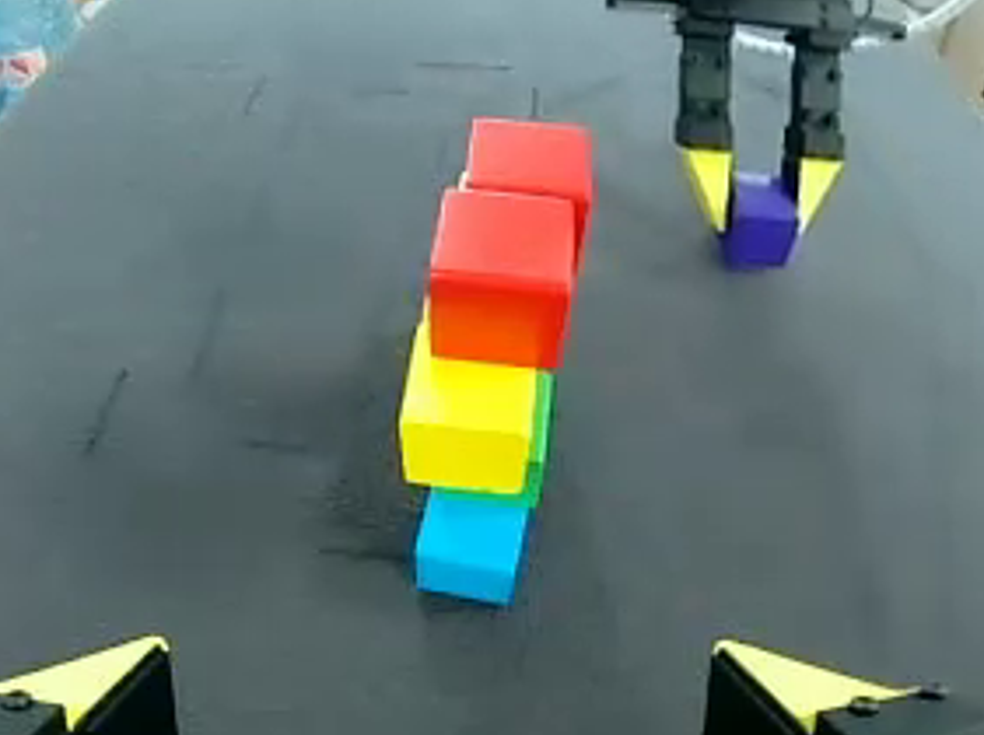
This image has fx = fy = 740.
| the red cube @ (499, 281) to the purple cube @ (765, 218) straight line | 191 mm. |
| nearest pick (the yellow cube @ (467, 411), the purple cube @ (765, 218)) | The yellow cube. |
| the red cube @ (499, 281) physical width | 30 mm. |
